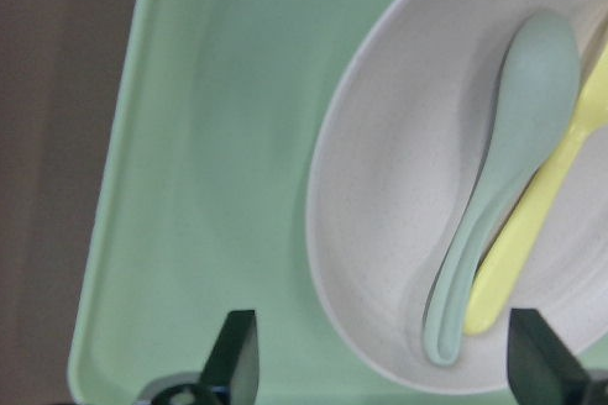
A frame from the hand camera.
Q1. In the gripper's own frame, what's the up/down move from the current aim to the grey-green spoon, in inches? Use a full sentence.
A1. Aligning the fingers with the grey-green spoon, as seen in the wrist camera, takes a vertical move of 2.8in up.

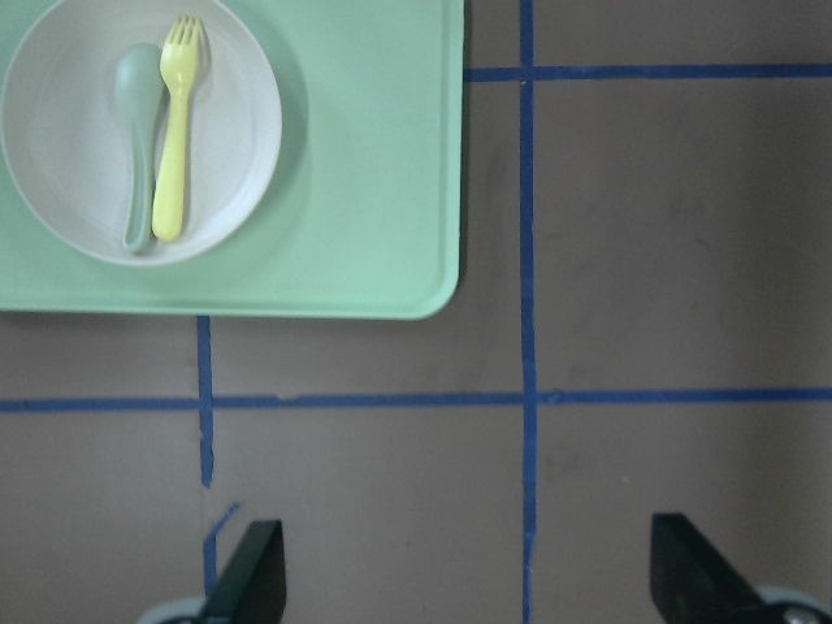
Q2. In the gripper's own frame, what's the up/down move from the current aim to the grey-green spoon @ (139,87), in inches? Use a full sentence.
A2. Aligning the fingers with the grey-green spoon, as seen in the wrist camera, takes a vertical move of 7.6in up.

